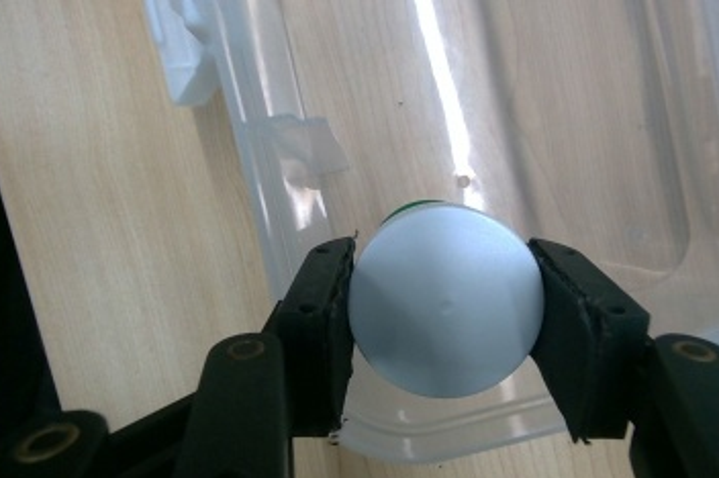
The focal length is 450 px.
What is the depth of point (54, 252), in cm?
21.5
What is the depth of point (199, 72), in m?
0.142
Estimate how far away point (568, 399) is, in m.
0.079
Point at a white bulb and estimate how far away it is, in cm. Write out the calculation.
Position in the image: (446, 295)
Opposite edges: (360, 260), (532, 346)
Size in pixels = √((532 - 360)² + (346 - 260)²) = 192 px
Physical size ≈ 3.9 cm
Depth = focal length · physical size / size in pixels = 450 · 3.9 / 192 = 9.1 cm
